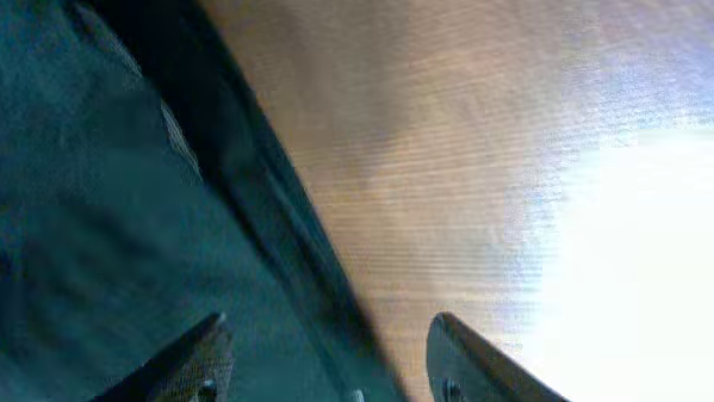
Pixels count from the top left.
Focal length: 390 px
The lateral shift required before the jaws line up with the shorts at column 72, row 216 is 5 inches left.
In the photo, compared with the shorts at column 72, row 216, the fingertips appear lower.
